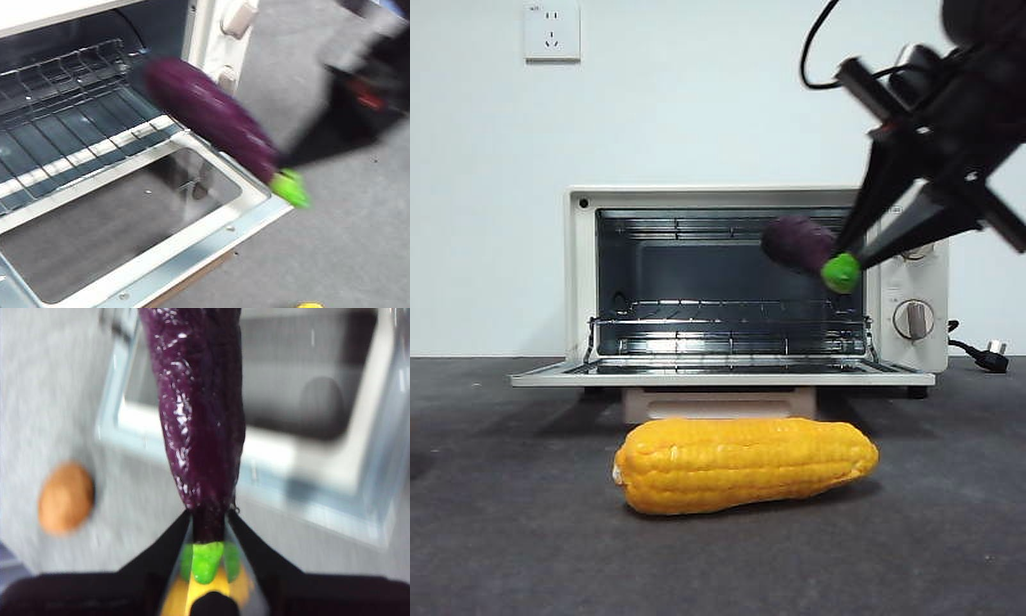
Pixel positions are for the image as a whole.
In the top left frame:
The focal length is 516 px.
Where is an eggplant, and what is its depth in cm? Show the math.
Position in the image: (211, 120)
Opposite edges: (218, 147), (244, 111)
Span in the image = √((244 - 218)² + (147 - 111)²) = 44 px
Actual span ≈ 3.1 cm
Distance = focal length × actual span / span in the image = 516 × 3.1 / 44 = 36.4 cm
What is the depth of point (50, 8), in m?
0.360
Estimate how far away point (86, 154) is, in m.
0.509
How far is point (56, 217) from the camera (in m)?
0.510
